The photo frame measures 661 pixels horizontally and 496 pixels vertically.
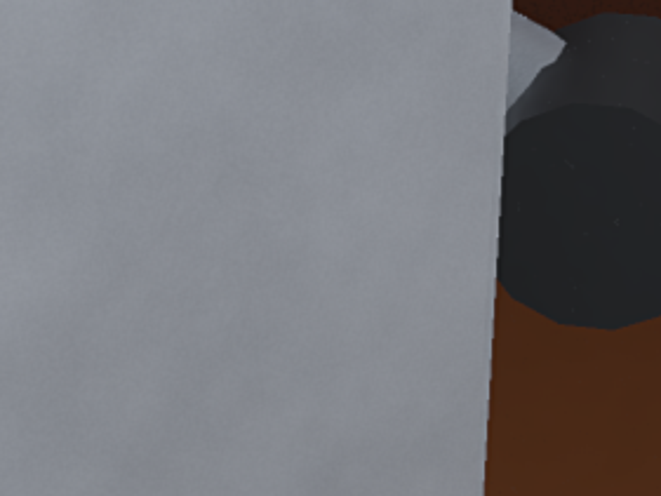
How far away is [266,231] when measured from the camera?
36.9cm

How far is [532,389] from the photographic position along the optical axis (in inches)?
110.49

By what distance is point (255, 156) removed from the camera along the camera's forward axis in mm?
361

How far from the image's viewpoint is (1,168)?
0.332 m

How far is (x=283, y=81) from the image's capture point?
0.358 m

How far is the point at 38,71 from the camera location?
1.080 ft
